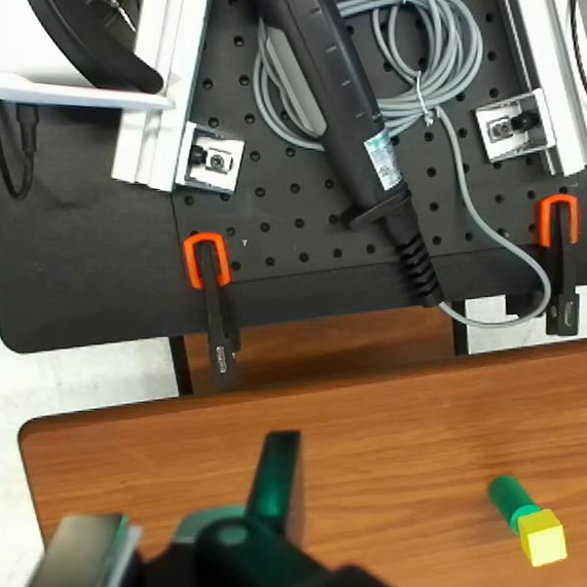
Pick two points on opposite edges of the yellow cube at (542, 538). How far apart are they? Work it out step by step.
Real size ≈ 4.1 cm
Opposite edges: (535, 512), (549, 563)
Size in the image = sqrt((549 - 535)^2 + (563 - 512)^2) = 53 px
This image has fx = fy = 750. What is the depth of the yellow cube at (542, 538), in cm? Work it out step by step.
Distance = focal length * real size / size in the image = 750 * 4.1 / 53 = 58.0 cm
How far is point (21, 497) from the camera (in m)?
1.423
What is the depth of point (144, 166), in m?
0.542
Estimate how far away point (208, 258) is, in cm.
57.2
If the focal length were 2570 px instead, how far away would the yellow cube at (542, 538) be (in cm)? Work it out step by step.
Distance = focal length * real size / size in the image = 2570 * 4.1 / 53 = 198.8 cm
